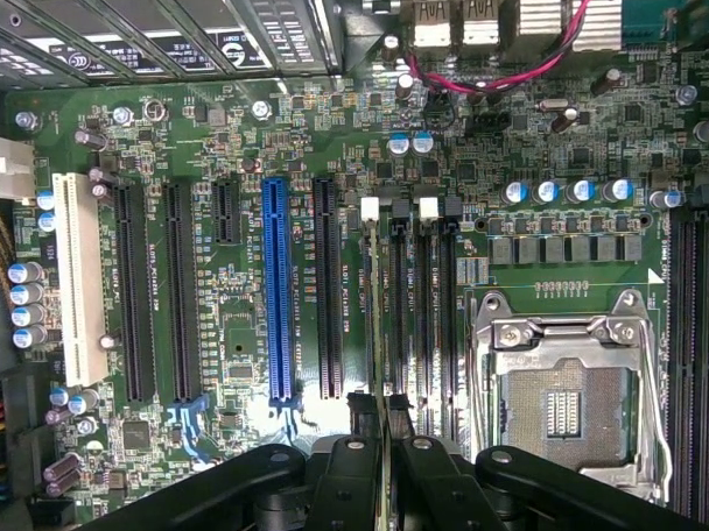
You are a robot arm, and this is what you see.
**What's the camera's distance to the processor socket at (566, 388)? Spell it out.**
Nineteen centimetres

**What's the camera's distance to the motherboard at (239, 365)? Spell it out.**
Twenty centimetres

**What's the camera's distance to the surface at (44, 302)? Spell it out.**
Twenty centimetres

**What's the camera's distance to the surface at (516, 119)? Spell it out.**
Nineteen centimetres

**What's the camera's distance to the surface at (693, 4)? Spell it out.**
Seventeen centimetres

**What's the camera's distance to the surface at (405, 254)? Spell it out.**
Nineteen centimetres

**Which one is farther, camera-wise: the surface at (668, 5) or the surface at (90, 406)?**
The surface at (90, 406)

